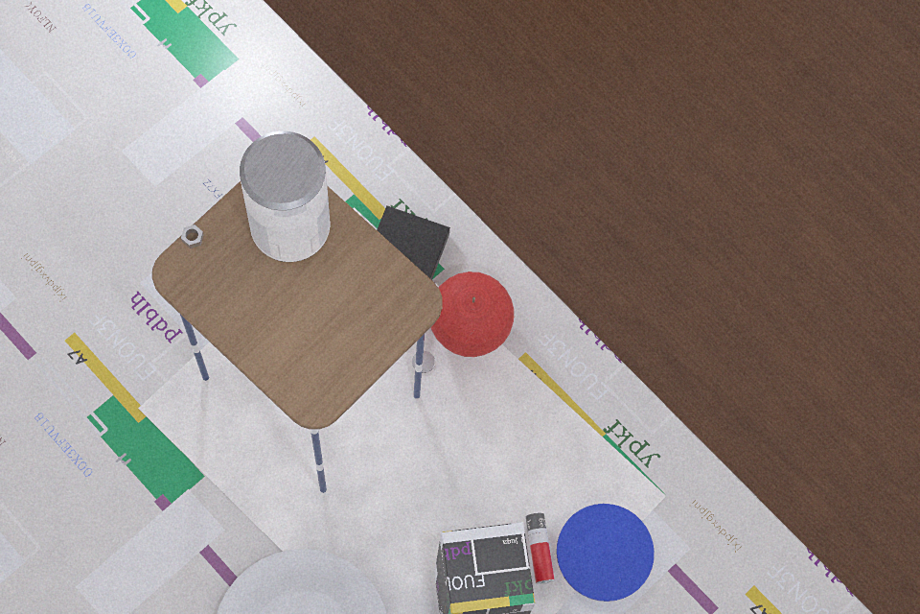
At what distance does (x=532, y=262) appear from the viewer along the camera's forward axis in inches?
99.80

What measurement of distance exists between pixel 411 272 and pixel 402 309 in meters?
0.03

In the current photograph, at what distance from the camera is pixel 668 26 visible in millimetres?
2672

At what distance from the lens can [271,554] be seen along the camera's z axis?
5.279 ft

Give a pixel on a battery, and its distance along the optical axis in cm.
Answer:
[540,548], 162.1 cm

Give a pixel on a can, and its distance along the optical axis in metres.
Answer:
(286, 196), 1.297 metres

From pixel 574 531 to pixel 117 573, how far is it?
437 millimetres

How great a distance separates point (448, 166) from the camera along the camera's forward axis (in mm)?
2579

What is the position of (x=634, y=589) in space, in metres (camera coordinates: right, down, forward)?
(0.167, 0.269, 1.626)

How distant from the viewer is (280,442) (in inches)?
65.41

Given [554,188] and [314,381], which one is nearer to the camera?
[314,381]

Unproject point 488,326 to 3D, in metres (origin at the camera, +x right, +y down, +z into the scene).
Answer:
(0.027, 0.019, 1.635)

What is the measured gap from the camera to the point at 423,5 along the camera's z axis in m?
2.67

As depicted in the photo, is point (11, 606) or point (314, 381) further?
point (11, 606)

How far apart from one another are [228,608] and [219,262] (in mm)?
369

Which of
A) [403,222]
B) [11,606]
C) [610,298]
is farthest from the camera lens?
[610,298]

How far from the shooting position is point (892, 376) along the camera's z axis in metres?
2.50

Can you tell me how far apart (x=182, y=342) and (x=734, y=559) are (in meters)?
0.58

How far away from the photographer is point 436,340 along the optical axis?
1702 millimetres
